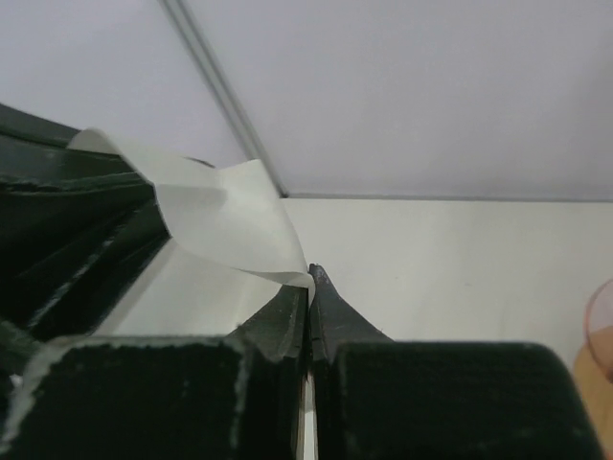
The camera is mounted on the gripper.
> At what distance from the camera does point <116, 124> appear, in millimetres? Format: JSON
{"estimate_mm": 594}
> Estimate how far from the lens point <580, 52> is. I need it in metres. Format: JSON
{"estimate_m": 0.444}
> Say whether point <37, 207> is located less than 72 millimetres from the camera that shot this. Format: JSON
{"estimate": false}
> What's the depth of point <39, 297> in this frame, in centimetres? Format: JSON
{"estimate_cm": 10.4}
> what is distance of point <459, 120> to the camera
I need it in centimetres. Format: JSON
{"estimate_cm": 57.4}
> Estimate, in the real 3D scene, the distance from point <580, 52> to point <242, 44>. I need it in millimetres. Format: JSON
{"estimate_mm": 499}
